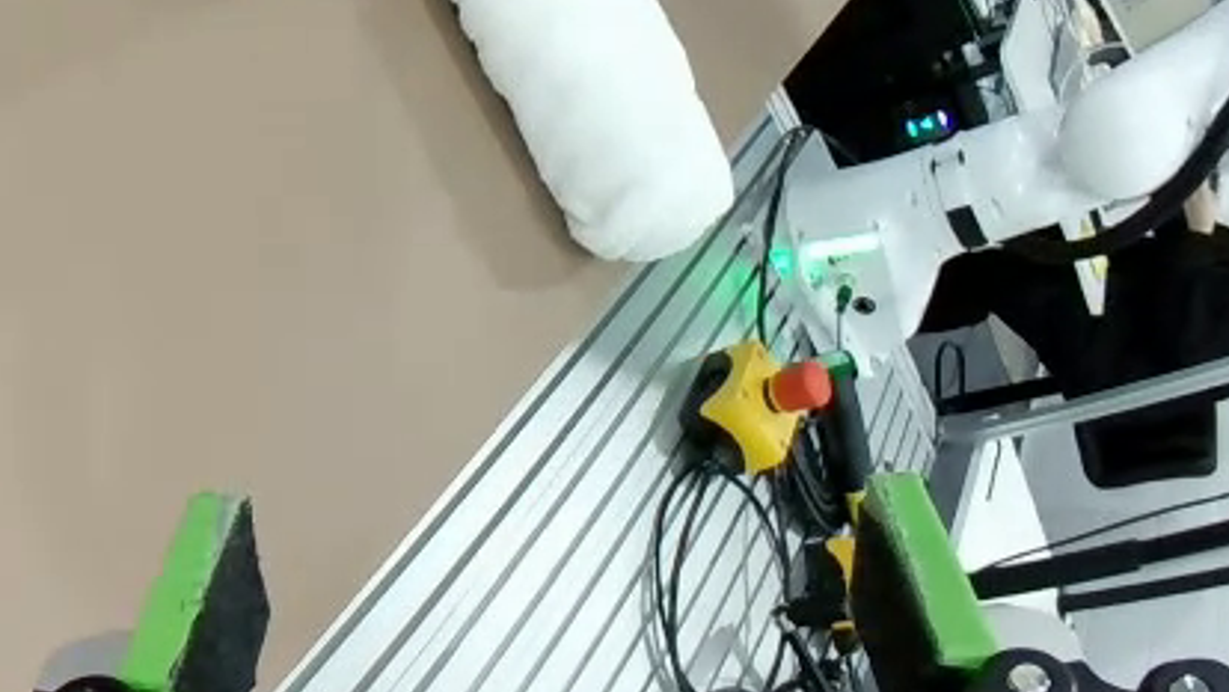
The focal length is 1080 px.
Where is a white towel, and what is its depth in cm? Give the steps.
Position in the image: (574, 31)
Opposite edges: (497, 92), (660, 6)
Size in the image = sqrt((660 - 497)^2 + (92 - 6)^2) = 184 px
Physical size ≈ 8.7 cm
Depth = focal length * physical size / size in the image = 1080 * 8.7 / 184 = 51.1 cm
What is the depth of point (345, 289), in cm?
41.4
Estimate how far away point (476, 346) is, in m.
0.461
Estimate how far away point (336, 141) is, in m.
0.432
